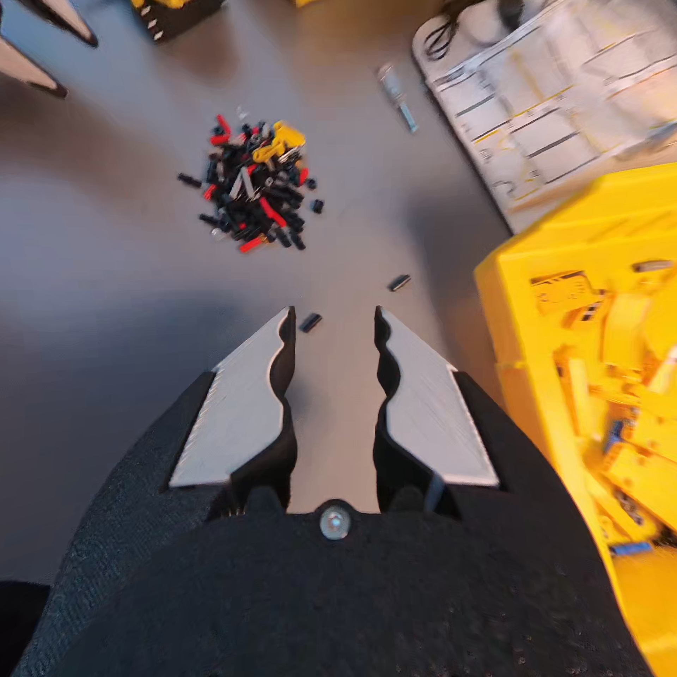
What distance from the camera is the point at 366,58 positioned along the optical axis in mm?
239

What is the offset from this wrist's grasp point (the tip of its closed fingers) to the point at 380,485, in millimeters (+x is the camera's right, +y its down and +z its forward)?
(28, 110, 33)

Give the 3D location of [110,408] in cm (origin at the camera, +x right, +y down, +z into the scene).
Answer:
(-15.5, 4.8, 19.3)

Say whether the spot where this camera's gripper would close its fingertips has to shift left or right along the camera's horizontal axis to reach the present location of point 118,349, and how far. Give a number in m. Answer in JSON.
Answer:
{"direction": "left", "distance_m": 0.155}

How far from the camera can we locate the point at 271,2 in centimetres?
24.5

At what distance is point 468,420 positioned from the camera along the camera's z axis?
7.6cm

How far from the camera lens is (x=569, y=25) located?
0.217 m

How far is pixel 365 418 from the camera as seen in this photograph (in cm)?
19.5

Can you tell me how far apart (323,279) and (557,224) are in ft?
0.450

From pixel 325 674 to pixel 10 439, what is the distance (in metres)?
0.266

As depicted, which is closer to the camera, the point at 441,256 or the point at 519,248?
the point at 519,248

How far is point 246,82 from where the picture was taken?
0.766ft

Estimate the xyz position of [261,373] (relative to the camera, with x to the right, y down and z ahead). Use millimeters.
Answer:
(-25, 11, 91)

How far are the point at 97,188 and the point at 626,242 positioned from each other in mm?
361

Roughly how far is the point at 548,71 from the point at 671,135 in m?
0.097

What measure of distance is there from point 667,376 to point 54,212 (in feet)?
1.465

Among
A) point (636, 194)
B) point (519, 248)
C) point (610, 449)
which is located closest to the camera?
point (636, 194)

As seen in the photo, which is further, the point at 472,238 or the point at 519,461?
the point at 472,238

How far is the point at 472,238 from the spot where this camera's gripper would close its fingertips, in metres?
0.135

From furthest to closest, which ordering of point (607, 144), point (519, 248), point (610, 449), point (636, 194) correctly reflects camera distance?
point (607, 144) > point (610, 449) > point (519, 248) > point (636, 194)

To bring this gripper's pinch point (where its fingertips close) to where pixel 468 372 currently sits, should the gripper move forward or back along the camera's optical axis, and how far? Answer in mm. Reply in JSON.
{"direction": "forward", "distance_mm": 48}

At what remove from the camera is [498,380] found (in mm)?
199

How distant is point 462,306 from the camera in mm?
208

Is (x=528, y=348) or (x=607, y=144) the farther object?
(x=607, y=144)

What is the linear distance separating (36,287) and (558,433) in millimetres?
345

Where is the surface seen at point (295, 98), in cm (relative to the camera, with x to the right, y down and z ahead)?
(-3.5, -19.6, 23.2)

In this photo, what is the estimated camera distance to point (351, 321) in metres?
0.205
